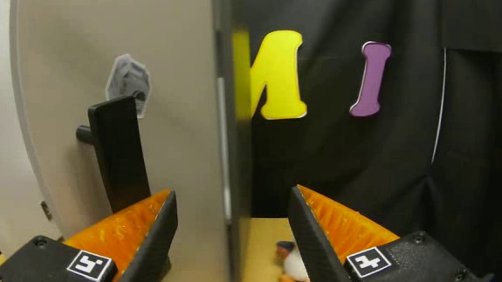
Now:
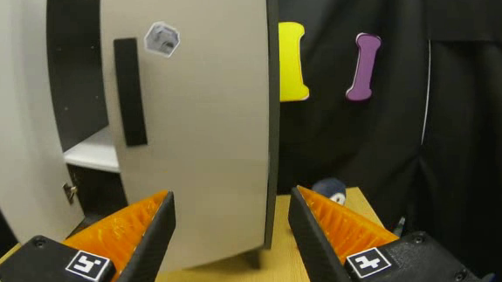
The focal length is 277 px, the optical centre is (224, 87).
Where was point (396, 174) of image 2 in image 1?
[401, 196]
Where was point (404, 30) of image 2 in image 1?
[416, 37]
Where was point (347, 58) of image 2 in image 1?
[351, 70]
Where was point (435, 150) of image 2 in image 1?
[445, 169]
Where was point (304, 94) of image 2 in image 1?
[300, 111]
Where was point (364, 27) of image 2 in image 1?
[372, 34]
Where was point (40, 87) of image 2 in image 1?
[7, 112]
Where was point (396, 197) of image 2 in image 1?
[402, 216]
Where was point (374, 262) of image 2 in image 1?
on the gripper
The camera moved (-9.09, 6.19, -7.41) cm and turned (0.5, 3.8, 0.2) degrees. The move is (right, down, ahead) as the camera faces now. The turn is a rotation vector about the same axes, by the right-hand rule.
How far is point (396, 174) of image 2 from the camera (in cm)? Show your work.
Match in image 1: (401, 196)
Lens distortion: too large to triangulate
Depth by eye ≈ 102.1 cm
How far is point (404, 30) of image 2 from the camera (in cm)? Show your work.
Match in image 1: (416, 37)
Lens distortion: too large to triangulate
Depth by eye ≈ 94.2 cm
